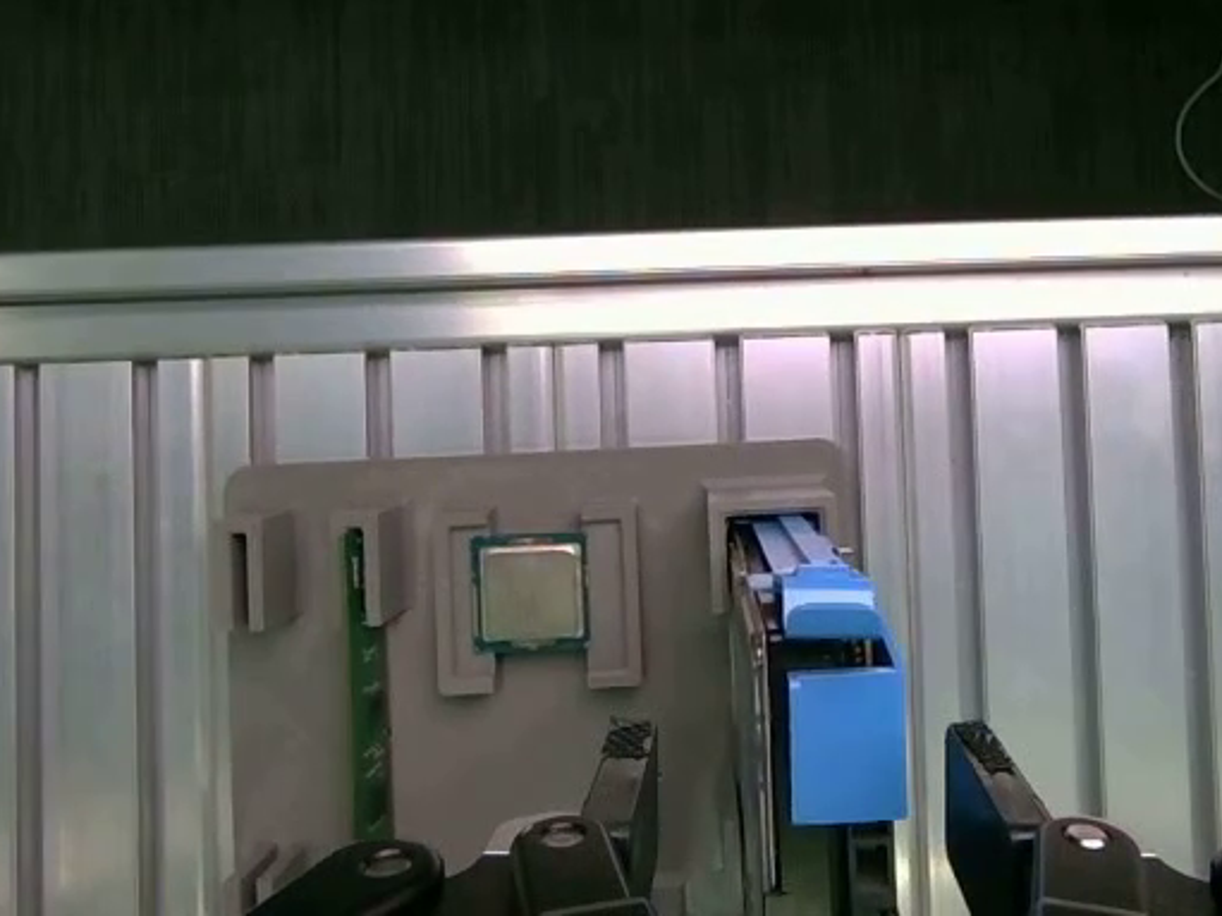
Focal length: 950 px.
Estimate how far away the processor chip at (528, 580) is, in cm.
30.5
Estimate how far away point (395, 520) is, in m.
0.301
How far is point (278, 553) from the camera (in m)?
0.296
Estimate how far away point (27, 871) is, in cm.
30.8
